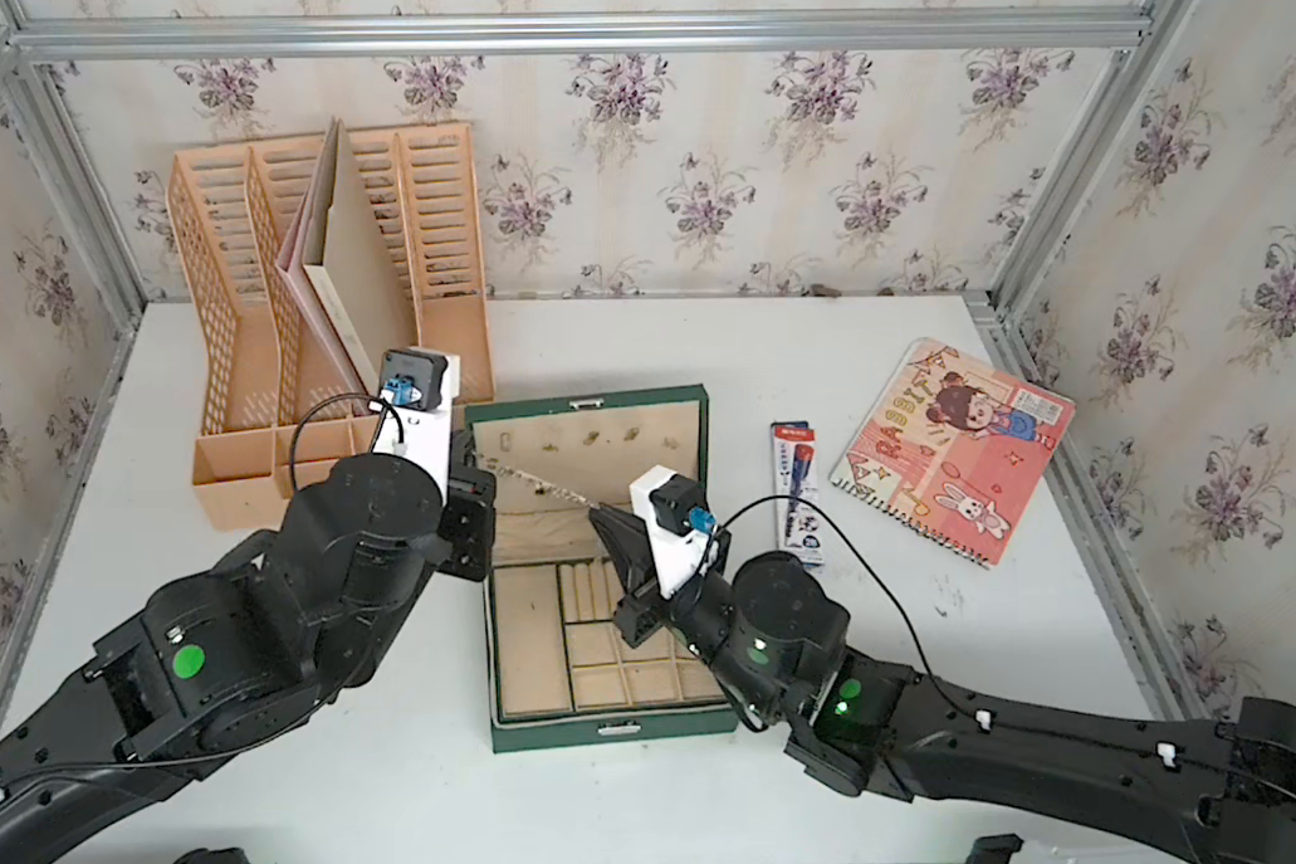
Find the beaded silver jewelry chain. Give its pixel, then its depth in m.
(548, 457), 0.885 m
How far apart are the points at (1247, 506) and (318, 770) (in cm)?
109.7
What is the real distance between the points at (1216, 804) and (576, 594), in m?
0.542
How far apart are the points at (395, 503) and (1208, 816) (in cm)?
41.9
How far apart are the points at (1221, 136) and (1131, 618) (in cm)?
49.9
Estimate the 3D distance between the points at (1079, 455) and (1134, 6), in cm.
51.6
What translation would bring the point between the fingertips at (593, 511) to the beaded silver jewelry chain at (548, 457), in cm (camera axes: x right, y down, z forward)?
-3.6, -3.4, 13.2
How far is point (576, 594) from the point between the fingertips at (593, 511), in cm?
18.0
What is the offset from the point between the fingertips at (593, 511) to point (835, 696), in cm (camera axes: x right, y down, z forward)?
15.7, 10.9, -12.6
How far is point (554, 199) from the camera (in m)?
1.163
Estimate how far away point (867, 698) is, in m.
0.609
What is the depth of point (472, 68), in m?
1.035
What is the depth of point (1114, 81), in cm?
101.5
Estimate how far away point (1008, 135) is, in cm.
109.8
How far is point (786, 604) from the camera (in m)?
0.581
